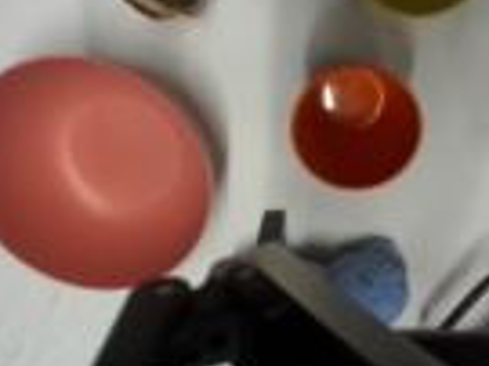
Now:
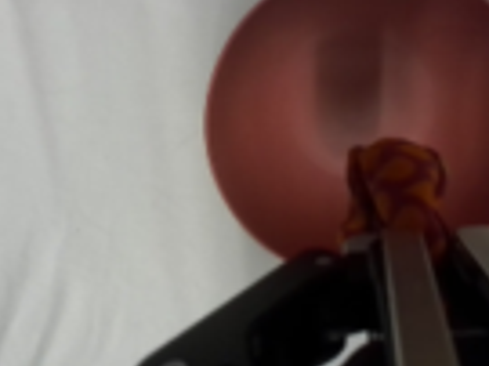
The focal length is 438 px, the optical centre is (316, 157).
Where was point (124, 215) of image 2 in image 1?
out of view
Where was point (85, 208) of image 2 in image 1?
out of view
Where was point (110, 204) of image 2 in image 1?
out of view
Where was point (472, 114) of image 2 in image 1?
[199, 166]
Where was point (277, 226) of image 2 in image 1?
[32, 237]
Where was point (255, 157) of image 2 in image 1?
[23, 181]
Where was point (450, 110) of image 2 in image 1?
[192, 159]
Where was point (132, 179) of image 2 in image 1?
out of view
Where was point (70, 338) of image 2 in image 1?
out of view
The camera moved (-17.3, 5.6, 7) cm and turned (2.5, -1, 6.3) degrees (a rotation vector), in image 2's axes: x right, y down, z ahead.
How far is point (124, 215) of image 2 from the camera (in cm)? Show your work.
Same point in image 1: out of view, so can't triangulate
Depth ≈ 30.8 cm
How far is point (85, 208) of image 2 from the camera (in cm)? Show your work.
Same point in image 1: out of view, so can't triangulate
Depth ≈ 30.6 cm
